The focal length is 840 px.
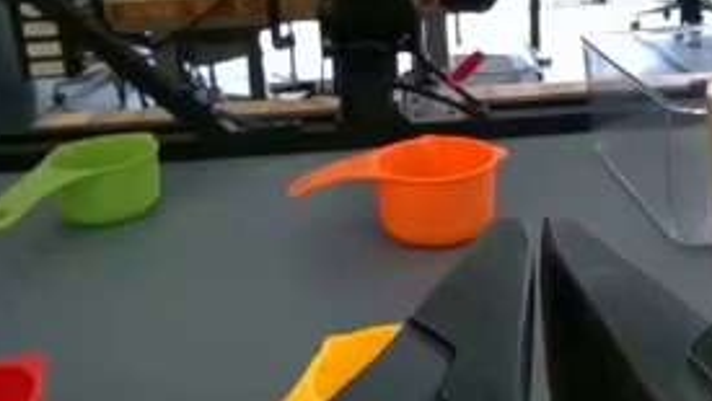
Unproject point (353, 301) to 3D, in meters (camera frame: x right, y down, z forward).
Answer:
(0.000, 0.058, 0.503)

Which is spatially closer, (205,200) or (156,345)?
(156,345)

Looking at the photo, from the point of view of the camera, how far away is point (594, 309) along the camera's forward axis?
79 mm

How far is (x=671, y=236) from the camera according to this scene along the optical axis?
1.769 feet

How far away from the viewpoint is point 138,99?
86.8 cm

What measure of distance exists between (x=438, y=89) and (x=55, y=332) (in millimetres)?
423

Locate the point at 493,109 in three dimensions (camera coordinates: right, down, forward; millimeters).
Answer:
(133, -87, 797)

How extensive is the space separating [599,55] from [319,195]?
25.4 centimetres

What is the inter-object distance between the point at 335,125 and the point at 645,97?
12.20 inches

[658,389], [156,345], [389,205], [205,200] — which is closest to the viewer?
[658,389]

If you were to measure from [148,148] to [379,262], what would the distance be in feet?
0.77

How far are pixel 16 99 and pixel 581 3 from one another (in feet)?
11.33

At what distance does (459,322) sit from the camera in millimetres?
77

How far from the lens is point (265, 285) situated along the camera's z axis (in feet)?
1.75

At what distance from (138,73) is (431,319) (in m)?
0.76

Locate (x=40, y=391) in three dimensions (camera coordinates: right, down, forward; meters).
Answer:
(-0.139, 0.085, 0.409)

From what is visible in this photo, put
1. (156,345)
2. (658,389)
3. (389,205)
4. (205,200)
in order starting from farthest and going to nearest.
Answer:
1. (205,200)
2. (389,205)
3. (156,345)
4. (658,389)

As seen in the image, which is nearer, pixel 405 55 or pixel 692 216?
pixel 692 216

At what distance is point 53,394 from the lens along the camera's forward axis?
0.45 m

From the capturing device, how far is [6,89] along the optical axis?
0.83 m

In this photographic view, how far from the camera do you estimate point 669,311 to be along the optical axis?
7.6 centimetres

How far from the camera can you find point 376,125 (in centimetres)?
76.2

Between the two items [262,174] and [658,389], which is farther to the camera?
[262,174]
